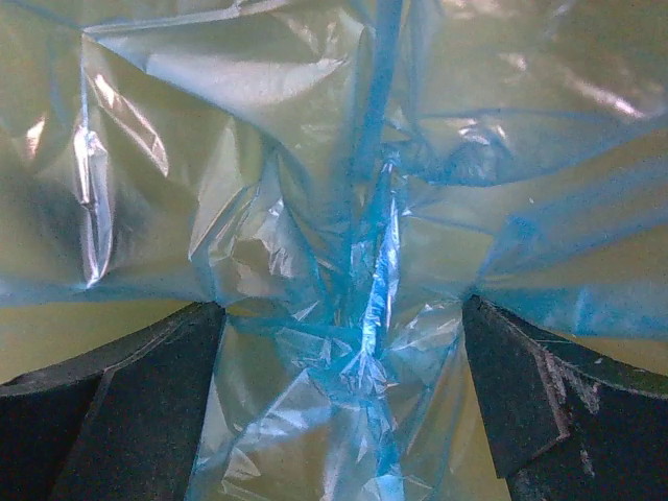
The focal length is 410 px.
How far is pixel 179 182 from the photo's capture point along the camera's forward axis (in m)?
0.155

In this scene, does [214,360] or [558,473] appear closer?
[558,473]

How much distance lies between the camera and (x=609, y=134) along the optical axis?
151 millimetres

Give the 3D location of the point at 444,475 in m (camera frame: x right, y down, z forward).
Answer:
(0.036, 0.077, 0.138)

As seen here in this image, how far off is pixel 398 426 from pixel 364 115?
115 millimetres

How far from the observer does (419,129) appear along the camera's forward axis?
15.4 centimetres

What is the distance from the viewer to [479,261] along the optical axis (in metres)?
0.146

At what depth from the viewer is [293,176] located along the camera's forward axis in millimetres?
153

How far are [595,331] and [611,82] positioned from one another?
3.75 inches

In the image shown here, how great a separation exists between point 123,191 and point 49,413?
110mm

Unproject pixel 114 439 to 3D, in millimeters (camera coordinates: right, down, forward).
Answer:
(-44, 37, 78)

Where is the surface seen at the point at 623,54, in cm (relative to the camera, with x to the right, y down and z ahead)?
(11.0, -7.6, 15.6)

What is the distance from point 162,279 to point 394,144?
10.0cm

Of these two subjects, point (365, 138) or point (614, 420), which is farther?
point (365, 138)

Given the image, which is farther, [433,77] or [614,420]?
[433,77]

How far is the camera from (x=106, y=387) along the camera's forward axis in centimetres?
7.6

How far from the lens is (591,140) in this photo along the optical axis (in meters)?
0.151

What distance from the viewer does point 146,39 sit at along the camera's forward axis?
0.158 metres

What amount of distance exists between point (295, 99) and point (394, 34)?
0.046 meters

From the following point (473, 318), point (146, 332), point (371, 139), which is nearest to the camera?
point (146, 332)

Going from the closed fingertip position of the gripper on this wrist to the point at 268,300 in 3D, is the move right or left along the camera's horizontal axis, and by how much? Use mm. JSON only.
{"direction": "left", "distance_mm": 27}

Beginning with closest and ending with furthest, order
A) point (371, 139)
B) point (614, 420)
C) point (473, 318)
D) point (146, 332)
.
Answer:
point (614, 420) < point (146, 332) < point (473, 318) < point (371, 139)

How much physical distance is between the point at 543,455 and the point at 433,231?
0.079 metres

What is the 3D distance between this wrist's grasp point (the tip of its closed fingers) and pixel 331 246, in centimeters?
2.1

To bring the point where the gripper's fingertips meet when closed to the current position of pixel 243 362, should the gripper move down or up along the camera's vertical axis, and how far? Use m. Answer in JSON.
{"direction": "down", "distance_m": 0.020}

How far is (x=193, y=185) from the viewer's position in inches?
6.09

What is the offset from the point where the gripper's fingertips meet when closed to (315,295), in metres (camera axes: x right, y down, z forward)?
(-0.010, -0.003, 0.001)
